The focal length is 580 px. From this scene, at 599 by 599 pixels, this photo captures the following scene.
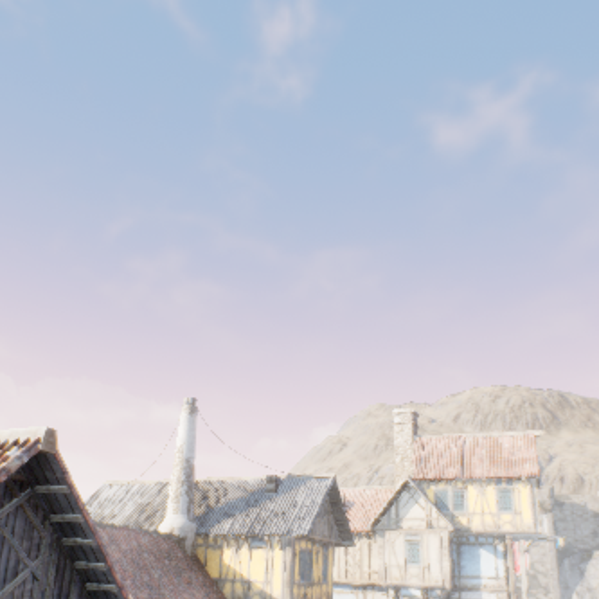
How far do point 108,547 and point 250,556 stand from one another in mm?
6851

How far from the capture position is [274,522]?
23.5 meters

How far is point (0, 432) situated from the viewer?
7655 millimetres

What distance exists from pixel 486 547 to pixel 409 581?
468cm

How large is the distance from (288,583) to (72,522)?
55.4 feet

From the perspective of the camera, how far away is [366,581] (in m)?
32.0

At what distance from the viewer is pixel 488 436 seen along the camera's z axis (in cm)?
3437

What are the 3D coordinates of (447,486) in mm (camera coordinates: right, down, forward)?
(8449, 11056, 31977)

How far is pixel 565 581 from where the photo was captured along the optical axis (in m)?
58.8

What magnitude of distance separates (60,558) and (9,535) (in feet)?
3.46

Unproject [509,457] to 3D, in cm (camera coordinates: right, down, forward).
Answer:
(1202, 940, 3226)

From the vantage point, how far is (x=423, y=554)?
99.5 feet

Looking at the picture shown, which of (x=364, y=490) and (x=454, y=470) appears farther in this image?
(x=364, y=490)

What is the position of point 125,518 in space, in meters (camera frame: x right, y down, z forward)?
(-8.59, 10.97, 26.52)

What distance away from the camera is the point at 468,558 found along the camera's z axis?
30364 millimetres

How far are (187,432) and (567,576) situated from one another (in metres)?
53.3

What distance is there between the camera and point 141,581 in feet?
61.8

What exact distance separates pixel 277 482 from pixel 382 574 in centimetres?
997

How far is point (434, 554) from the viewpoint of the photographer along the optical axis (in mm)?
30097
